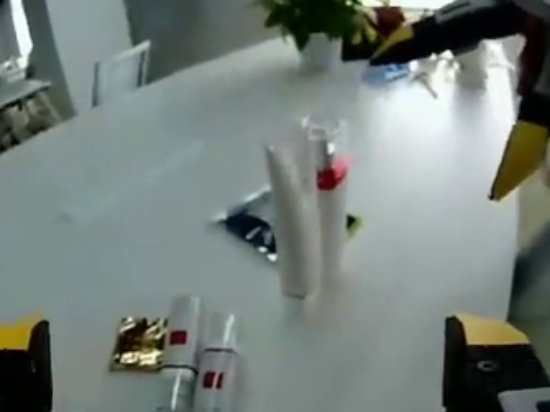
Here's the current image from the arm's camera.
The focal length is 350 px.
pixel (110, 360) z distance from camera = 11.3in
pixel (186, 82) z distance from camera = 44.1in
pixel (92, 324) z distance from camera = 12.8in
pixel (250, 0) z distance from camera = 92.3in
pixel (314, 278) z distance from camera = 12.0in
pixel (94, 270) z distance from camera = 15.6in
